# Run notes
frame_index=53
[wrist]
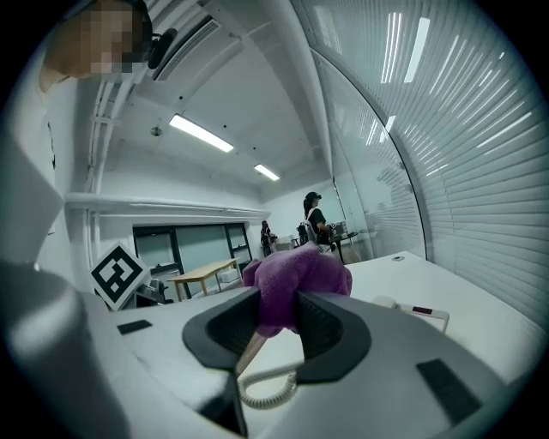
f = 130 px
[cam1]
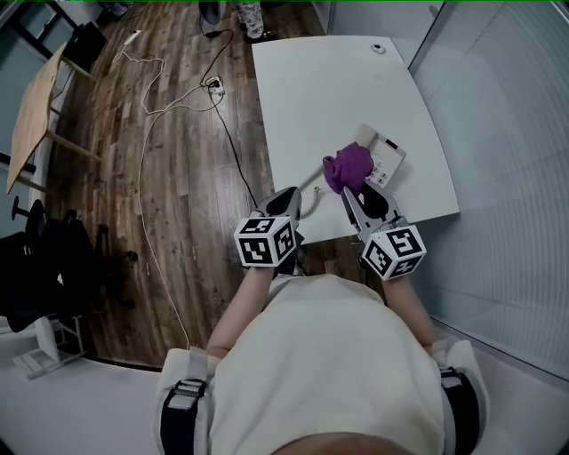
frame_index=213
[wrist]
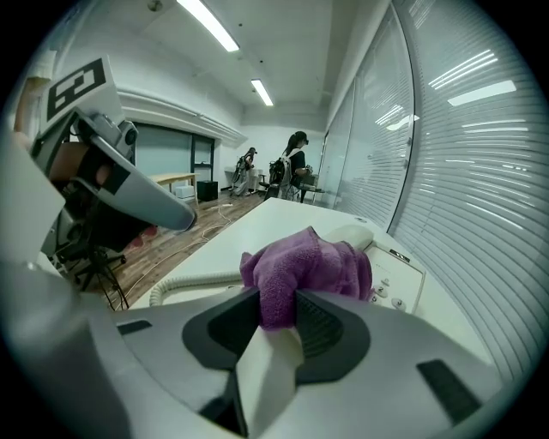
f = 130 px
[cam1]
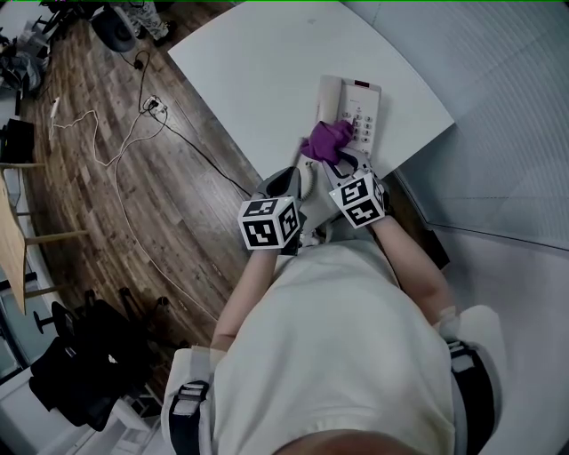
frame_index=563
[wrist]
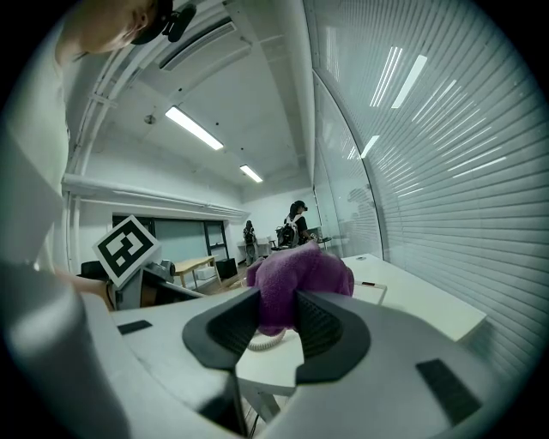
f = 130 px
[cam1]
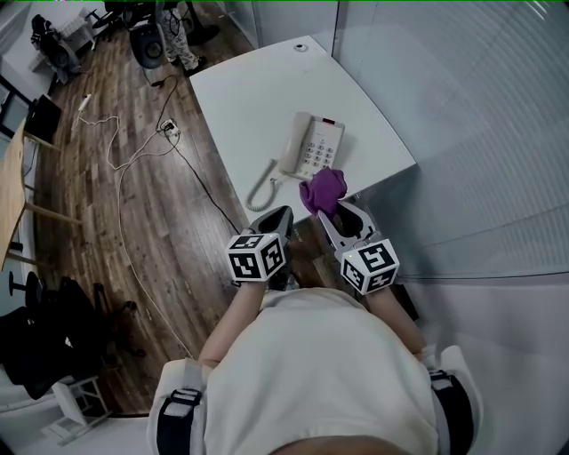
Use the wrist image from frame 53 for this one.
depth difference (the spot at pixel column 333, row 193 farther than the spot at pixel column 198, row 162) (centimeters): 131
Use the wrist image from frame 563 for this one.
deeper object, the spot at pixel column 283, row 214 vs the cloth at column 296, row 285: spot at pixel column 283, row 214
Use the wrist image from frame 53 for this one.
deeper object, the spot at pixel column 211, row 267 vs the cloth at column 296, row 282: spot at pixel column 211, row 267
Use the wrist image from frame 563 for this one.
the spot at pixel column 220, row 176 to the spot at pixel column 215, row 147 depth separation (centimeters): 195
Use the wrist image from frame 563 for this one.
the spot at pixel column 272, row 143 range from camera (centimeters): 331
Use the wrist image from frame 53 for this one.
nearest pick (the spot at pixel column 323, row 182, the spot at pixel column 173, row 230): spot at pixel column 173, row 230
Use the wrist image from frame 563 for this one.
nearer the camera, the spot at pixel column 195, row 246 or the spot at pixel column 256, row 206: spot at pixel column 195, row 246
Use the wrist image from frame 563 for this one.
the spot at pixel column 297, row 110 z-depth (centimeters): 226
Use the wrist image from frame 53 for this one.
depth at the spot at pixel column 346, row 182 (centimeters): 200
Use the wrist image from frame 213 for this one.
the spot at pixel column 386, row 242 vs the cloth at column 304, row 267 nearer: cloth at column 304, row 267
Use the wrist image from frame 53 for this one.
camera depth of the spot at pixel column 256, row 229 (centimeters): 493
